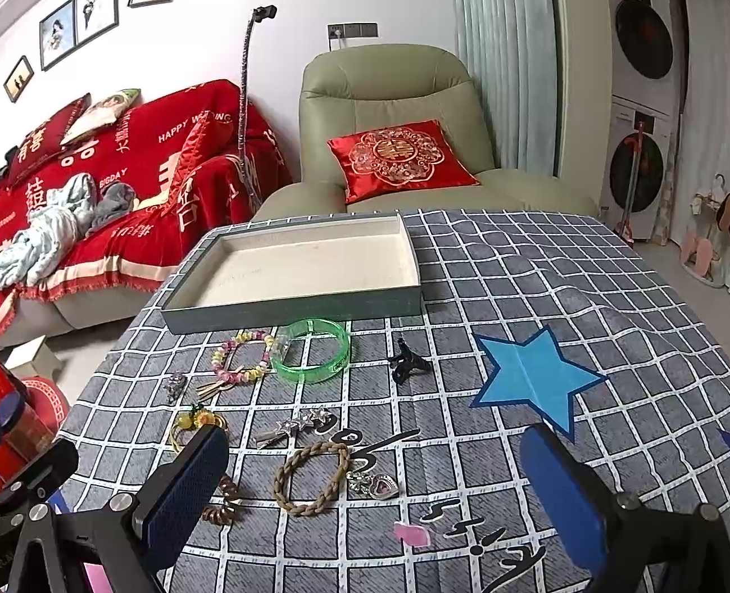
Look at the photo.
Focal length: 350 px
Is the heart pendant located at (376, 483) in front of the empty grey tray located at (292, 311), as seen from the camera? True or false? True
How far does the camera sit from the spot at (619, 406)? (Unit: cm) 22.4 centimetres
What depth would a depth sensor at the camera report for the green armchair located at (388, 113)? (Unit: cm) 123.4 centimetres
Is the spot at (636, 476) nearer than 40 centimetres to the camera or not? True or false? True
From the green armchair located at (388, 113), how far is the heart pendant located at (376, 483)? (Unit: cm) 133.9 centimetres
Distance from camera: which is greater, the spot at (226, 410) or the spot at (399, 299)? The spot at (399, 299)
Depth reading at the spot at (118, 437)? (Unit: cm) 24.3 centimetres
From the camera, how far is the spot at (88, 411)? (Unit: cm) 26.3 centimetres
